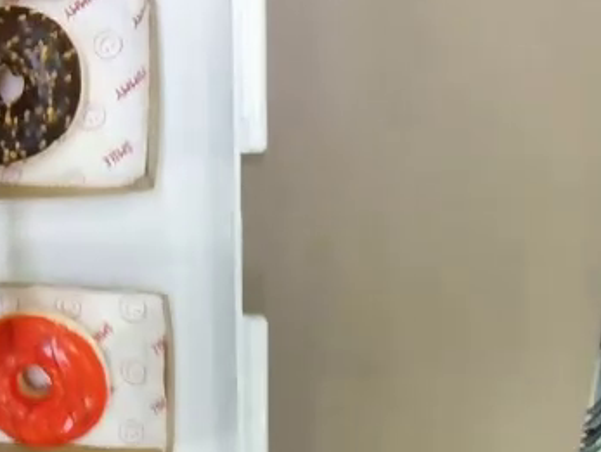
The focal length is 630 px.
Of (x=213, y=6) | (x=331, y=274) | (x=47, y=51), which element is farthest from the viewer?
(x=331, y=274)

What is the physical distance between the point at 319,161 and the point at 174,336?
0.143 m

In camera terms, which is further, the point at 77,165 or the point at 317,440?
the point at 317,440

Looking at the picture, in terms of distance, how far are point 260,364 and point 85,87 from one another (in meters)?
0.204

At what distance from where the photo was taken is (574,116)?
1.309 feet

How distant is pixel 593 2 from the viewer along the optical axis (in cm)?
38.9

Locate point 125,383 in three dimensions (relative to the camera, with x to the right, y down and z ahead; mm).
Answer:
(-115, 103, 394)

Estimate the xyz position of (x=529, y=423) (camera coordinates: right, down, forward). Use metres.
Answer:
(0.172, 0.141, 0.430)

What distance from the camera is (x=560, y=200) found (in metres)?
0.406

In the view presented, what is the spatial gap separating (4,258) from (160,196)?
111 millimetres

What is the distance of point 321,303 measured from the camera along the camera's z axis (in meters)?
0.403

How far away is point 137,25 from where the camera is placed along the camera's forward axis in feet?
1.187

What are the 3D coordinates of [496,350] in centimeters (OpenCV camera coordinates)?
(13.8, 8.4, 41.9)

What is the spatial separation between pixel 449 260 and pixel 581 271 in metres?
0.101

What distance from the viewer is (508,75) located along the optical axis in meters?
0.392

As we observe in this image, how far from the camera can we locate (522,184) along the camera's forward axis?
40.3 cm

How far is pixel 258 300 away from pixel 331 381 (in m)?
0.075

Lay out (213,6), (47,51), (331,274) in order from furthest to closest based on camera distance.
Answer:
(331,274) → (213,6) → (47,51)

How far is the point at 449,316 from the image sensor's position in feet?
1.351

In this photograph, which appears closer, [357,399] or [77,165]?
[77,165]

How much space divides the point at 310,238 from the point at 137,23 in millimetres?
171

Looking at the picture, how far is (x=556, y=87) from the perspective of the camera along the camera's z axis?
0.395 meters

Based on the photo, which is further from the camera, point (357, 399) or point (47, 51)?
point (357, 399)
